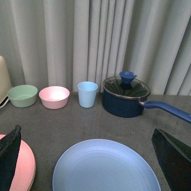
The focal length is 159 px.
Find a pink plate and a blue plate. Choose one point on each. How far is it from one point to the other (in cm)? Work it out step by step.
Pink plate: at (26, 163), depth ~ 36.8 cm
Blue plate: at (104, 167), depth ~ 37.9 cm
Gap across the image ~ 18.4 cm
Depth gap = 37.9 - 36.8 = 1.1 cm
Total distance = sqrt(gap across the image**2 + depth gap**2) = sqrt(18.4**2 + 1.1**2) = 18.4 cm
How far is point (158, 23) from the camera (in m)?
0.553
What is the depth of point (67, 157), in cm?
38.3
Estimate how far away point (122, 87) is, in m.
0.559
